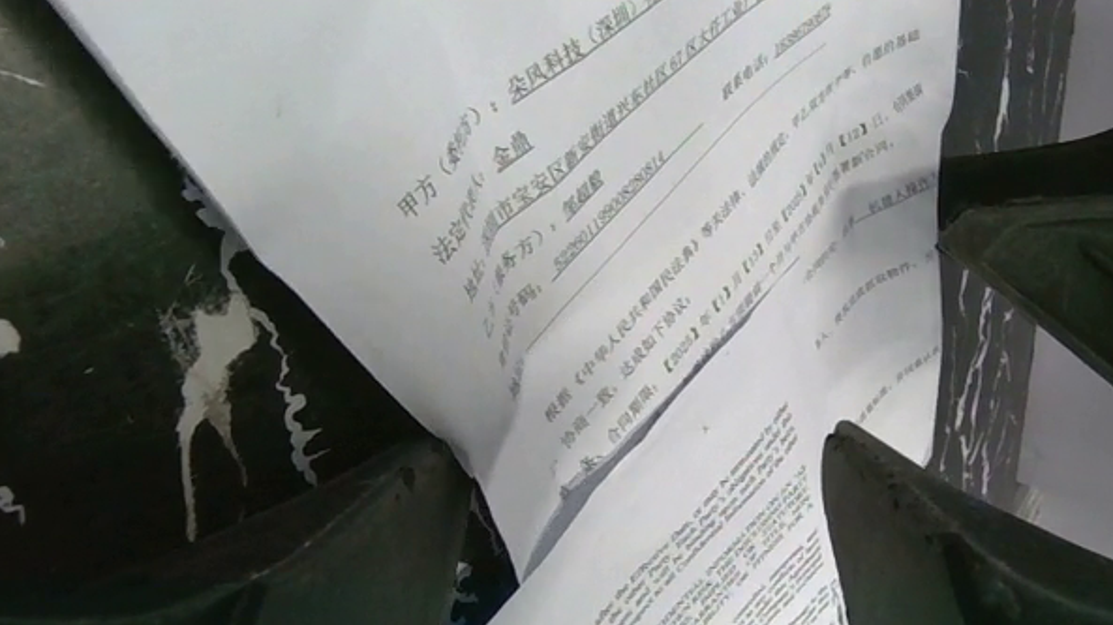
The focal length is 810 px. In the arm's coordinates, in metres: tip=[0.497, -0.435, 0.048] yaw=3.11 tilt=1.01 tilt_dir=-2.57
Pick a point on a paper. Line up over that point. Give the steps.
Paper: pixel (543, 96)
Spot straight below the gripper: (542, 385)
Gap right in the image ≈ 0.004 m
Gap up in the image ≈ 0.056 m
Image right, in the arm's axes = (cos(yaw), sin(yaw)) = (cos(3.11), sin(3.11)) = (-1.000, 0.032)
Image up, in the arm's axes = (-sin(yaw), cos(yaw)) = (-0.032, -1.000)
Move = gap right × image right + gap up × image up = 0.004 × (-1.000, 0.032) + 0.056 × (-0.032, -1.000) = (-0.006, -0.056) m
Target = tip + move = (0.497, -0.435) + (-0.006, -0.056) = (0.491, -0.491) m
Distance to move = √((-0.006)² + (-0.056)²) = 0.056 m
Lined up before the move (within 0.02 m)? 0.056 ≥ 0.02, so no
